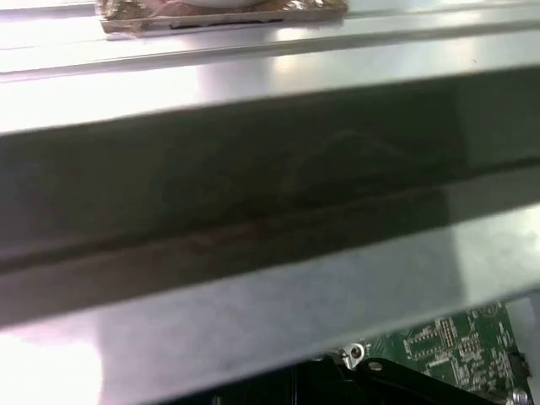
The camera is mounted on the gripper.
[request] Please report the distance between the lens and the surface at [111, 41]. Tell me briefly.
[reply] I'd say 11.0 in.
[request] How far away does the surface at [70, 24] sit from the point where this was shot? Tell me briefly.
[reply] The surface at [70, 24] sits about 10.7 in away.
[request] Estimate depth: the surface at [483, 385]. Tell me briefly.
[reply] It's about 7.2 in away.
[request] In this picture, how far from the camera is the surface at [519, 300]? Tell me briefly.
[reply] It's roughly 8.3 in from the lens.
